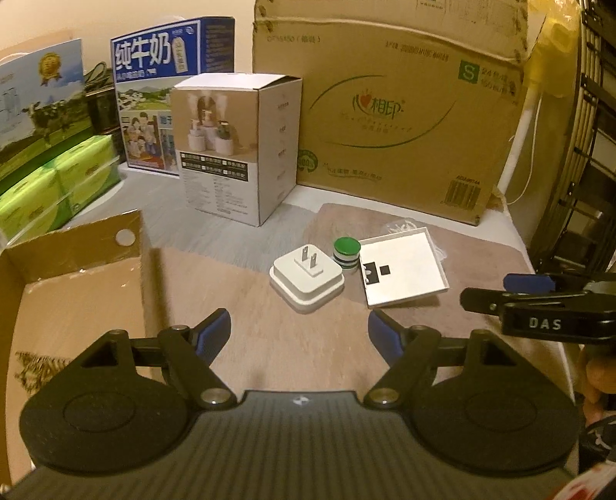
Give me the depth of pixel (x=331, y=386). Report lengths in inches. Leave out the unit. 8.6
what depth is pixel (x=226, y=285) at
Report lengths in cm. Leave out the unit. 29.6
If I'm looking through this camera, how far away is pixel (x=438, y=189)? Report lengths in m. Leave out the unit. 0.401
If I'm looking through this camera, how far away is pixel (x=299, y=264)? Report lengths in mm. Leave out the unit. 287
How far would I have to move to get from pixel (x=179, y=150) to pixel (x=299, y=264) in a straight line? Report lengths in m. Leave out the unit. 0.224
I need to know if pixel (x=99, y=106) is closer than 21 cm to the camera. no
